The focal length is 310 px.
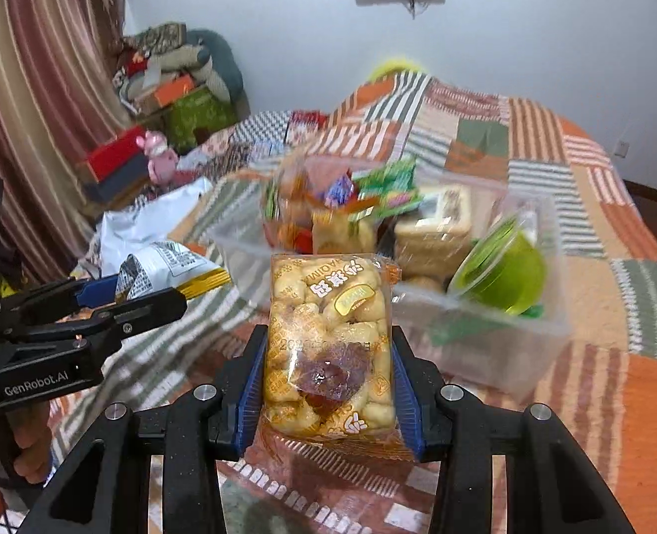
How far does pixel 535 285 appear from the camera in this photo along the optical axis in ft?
0.42

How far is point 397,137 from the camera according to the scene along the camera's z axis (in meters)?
0.50

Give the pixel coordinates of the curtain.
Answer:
(11, 79)

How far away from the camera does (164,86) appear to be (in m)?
1.18

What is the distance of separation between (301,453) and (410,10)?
1554 millimetres

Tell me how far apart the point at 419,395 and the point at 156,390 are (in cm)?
21.8

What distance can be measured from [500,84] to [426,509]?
157.7 cm

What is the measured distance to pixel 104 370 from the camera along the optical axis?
8.58 inches

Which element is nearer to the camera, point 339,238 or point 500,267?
point 500,267

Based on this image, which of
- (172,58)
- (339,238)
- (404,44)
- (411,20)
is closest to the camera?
(339,238)

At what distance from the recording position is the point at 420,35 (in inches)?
41.97

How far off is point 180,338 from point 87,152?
66.50 inches

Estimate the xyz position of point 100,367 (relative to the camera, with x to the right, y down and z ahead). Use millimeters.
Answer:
(-92, 42, 95)

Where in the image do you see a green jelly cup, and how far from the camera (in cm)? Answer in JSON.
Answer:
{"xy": [508, 273], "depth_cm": 13.2}

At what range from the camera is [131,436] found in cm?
5.8

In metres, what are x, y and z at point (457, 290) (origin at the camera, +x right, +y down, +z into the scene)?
(0.070, 0.013, 0.156)

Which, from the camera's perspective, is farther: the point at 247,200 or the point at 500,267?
the point at 247,200

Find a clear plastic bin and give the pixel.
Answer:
(493, 348)

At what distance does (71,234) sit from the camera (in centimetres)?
124.3

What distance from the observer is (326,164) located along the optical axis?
0.32 m
